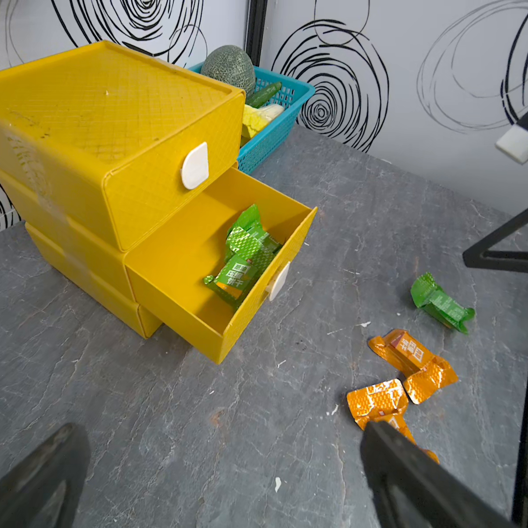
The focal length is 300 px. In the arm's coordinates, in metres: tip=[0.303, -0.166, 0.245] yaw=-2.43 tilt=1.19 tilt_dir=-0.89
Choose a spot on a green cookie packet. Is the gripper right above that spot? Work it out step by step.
Green cookie packet: at (430, 298)
Where the gripper would land: (206, 505)
Error right in the image ≈ 0.308 m
Error up in the image ≈ 0.219 m
Image right, in the arm's axes = (cos(yaw), sin(yaw)) = (cos(-2.43), sin(-2.43)) = (-0.757, -0.653)
Image up, in the arm's axes = (-sin(yaw), cos(yaw)) = (0.653, -0.757)
Move = error right × image right + error up × image up = 0.308 × (-0.757, -0.653) + 0.219 × (0.653, -0.757) = (-0.090, -0.367) m
New position = tip + move = (0.303, -0.166) + (-0.090, -0.367) = (0.213, -0.533) m
Distance to move = √((-0.090)² + (-0.367)²) = 0.378 m
Lined up (within 0.02 m)? 0.378 ≥ 0.02, so no
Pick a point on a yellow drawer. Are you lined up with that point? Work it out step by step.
Yellow drawer: at (92, 119)
Where the gripper would land: (206, 505)
Error right in the image ≈ -0.111 m
Error up in the image ≈ 0.231 m
Image right, in the arm's axes = (cos(yaw), sin(yaw)) = (cos(-2.43), sin(-2.43)) = (-0.757, -0.653)
Image up, in the arm's axes = (-sin(yaw), cos(yaw)) = (0.653, -0.757)
Move = error right × image right + error up × image up = -0.111 × (-0.757, -0.653) + 0.231 × (0.653, -0.757) = (0.235, -0.102) m
New position = tip + move = (0.303, -0.166) + (0.235, -0.102) = (0.538, -0.268) m
Distance to move = √(0.235² + (-0.102)²) = 0.256 m
Lined up (within 0.02 m)? 0.256 ≥ 0.02, so no
